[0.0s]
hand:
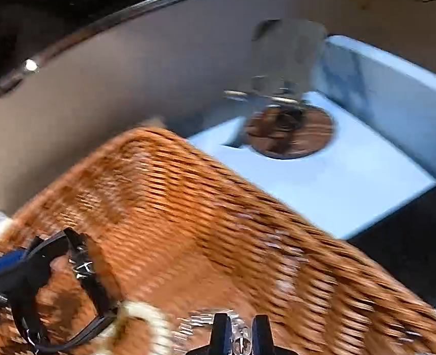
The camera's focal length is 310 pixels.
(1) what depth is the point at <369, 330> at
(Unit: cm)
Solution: Roughly 11.7 centimeters from the viewpoint.
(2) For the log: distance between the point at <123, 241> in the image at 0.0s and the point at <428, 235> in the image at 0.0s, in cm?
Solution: approx 23.3 centimeters
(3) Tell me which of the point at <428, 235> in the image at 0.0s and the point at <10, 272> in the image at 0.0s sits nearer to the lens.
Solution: The point at <10, 272> in the image at 0.0s sits closer.
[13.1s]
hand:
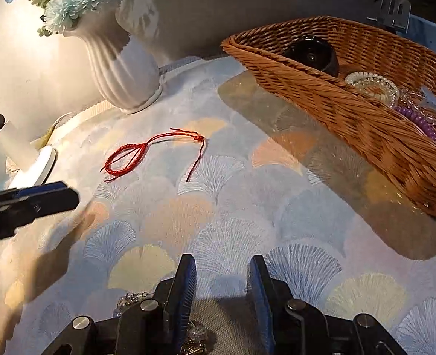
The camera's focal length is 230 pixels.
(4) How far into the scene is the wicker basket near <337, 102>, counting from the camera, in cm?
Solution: 12.1 centimeters.
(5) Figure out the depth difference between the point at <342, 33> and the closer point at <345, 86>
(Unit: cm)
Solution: 12.6 centimeters behind.
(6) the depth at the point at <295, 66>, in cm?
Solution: Somewhere near 14.6 centimeters.
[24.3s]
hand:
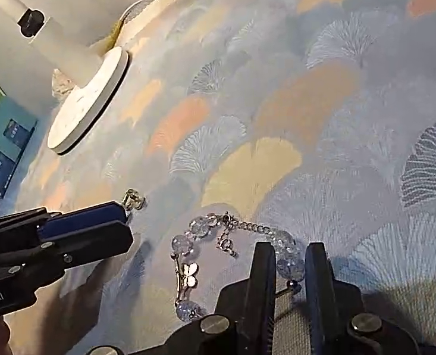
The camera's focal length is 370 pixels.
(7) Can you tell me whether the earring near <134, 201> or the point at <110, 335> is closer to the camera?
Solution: The point at <110, 335> is closer.
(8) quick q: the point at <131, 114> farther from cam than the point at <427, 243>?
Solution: Yes
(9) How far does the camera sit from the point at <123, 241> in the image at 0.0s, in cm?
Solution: Close to 24.4 centimeters.
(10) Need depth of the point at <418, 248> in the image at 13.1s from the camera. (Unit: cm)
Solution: Somewhere near 9.7 centimeters.
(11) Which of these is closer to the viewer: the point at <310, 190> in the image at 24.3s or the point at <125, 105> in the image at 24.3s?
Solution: The point at <310, 190> in the image at 24.3s is closer to the camera.
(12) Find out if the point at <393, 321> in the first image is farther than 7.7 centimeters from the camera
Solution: Yes
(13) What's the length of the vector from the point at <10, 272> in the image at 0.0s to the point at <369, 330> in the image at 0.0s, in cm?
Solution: roughly 18.0 centimeters
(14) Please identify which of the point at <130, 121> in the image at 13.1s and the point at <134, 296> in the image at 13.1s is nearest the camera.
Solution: The point at <134, 296> in the image at 13.1s, I think.
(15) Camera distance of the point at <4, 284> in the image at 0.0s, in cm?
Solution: It's 12.3 centimeters away.
